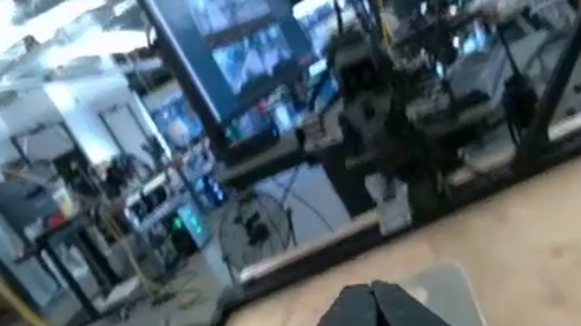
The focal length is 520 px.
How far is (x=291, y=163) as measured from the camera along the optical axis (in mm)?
1313

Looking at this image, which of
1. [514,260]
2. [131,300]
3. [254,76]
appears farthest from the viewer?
[131,300]

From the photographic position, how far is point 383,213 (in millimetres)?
838

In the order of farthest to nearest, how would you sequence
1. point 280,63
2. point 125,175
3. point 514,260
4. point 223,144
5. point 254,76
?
point 125,175 > point 280,63 > point 254,76 > point 223,144 > point 514,260

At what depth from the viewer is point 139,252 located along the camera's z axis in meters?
5.150

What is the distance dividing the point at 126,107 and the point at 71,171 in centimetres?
116.0

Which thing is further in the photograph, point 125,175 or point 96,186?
point 125,175

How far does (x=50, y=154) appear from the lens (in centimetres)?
549.5

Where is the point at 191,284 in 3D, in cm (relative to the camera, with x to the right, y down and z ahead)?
(-83.5, 103.4, 440.1)

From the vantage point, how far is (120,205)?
200.12 inches

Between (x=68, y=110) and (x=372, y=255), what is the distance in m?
5.608

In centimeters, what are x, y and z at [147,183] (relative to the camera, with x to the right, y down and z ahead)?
(-144.8, 21.4, 540.8)

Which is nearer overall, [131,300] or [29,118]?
[131,300]

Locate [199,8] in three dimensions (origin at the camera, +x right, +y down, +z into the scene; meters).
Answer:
(-0.236, -0.400, 1.416)

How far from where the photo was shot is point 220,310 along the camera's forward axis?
2.721ft

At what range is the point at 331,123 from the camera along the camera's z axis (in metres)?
0.612

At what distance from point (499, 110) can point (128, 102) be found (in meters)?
5.413

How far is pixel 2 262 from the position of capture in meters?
5.484

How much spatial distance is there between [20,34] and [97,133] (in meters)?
1.172

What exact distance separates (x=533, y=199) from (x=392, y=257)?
202mm

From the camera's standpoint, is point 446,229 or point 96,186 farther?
point 96,186

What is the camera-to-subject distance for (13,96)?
578.7cm

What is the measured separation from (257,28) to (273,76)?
161mm
